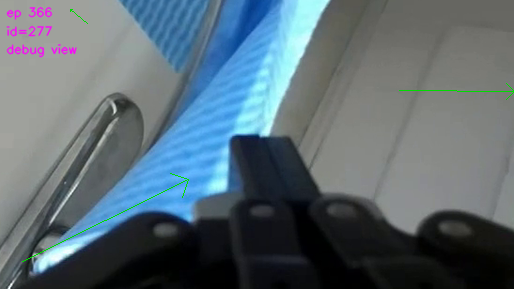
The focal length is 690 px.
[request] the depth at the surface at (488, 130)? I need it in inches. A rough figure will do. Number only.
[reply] 22
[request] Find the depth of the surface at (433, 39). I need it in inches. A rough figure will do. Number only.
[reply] 25
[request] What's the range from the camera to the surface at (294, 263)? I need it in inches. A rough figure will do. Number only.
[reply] 4
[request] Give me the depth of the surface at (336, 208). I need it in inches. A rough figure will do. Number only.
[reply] 5
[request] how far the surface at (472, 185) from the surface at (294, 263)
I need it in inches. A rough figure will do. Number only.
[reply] 18
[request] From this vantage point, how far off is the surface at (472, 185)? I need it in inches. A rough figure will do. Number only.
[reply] 21
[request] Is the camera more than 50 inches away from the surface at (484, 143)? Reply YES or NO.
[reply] NO
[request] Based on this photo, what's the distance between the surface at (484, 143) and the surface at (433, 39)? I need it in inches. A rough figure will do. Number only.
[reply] 5
